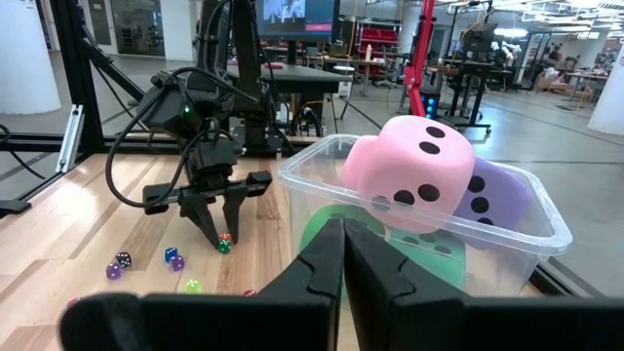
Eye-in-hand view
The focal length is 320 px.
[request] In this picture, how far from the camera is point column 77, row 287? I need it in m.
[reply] 0.348 m.
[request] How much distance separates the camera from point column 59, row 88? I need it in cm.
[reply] I'd estimate 389.9 cm.
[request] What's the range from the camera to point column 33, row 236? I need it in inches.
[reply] 16.6 in or so.
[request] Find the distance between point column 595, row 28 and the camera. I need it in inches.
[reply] It's roughly 190.6 in from the lens.
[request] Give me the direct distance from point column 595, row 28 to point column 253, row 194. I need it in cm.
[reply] Straight line: 660.6 cm.
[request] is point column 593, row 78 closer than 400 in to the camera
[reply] Yes.
